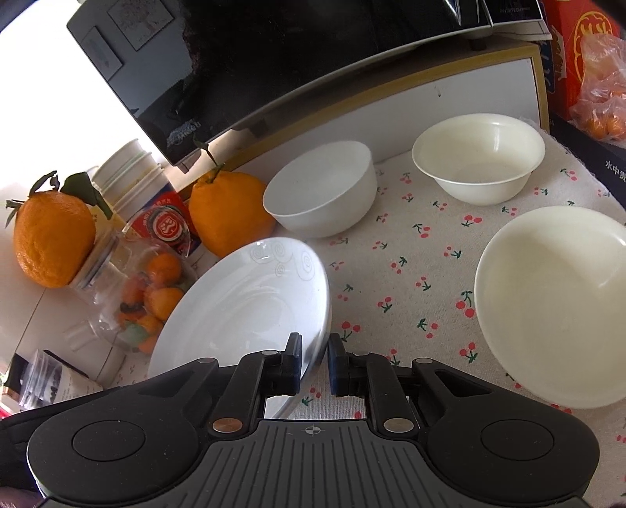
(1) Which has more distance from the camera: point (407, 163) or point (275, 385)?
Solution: Point (407, 163).
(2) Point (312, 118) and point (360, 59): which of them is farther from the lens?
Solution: Point (312, 118).
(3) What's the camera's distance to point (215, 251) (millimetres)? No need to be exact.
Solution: 290 mm.
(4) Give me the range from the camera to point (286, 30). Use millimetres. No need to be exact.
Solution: 188 mm.
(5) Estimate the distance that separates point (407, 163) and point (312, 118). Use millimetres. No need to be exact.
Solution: 115 mm.
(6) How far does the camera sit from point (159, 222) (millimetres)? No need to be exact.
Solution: 308 mm.
